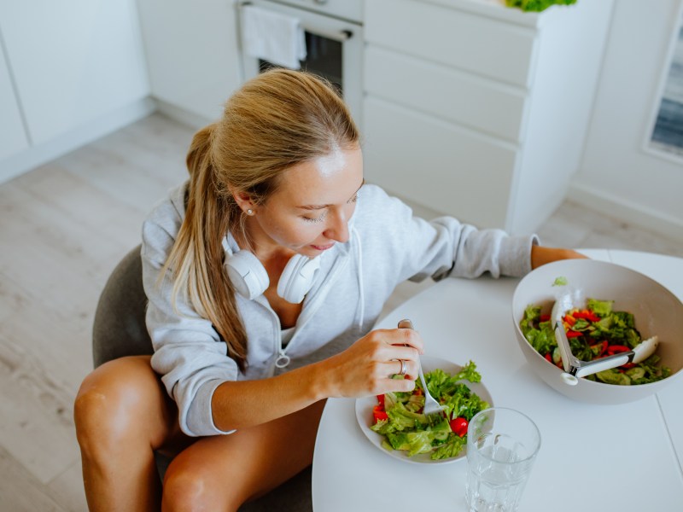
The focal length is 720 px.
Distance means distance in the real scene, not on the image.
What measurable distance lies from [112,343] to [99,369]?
0.43 ft

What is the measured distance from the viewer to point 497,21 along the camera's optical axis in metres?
2.04

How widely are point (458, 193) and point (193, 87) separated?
133 cm

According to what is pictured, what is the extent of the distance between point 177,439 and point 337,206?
51 centimetres

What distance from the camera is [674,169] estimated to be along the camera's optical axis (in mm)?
2490

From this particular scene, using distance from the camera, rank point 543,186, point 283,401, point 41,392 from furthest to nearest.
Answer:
point 543,186 → point 41,392 → point 283,401

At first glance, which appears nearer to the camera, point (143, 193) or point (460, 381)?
point (460, 381)

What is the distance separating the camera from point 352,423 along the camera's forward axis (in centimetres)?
103

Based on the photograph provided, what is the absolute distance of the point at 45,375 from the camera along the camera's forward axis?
2111 mm

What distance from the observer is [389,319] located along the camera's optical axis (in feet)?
3.88

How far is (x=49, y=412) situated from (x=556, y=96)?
1.79 m

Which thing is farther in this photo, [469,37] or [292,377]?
[469,37]

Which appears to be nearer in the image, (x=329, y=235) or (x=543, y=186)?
(x=329, y=235)

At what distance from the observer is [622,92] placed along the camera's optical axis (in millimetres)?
2508

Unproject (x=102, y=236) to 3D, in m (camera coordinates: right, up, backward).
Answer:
(-0.87, 0.07, -2.63)

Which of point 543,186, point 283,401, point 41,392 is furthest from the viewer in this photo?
point 543,186

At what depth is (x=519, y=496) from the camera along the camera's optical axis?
90cm

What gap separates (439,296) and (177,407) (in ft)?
1.59

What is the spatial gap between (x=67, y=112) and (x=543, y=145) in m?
1.91

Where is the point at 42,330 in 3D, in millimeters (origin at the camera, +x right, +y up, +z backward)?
(-935, -233, -2252)

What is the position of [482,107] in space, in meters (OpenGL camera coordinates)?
(0.43, 0.46, -2.22)

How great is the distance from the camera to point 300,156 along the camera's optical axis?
1.05 metres

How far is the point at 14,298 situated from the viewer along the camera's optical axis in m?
2.37
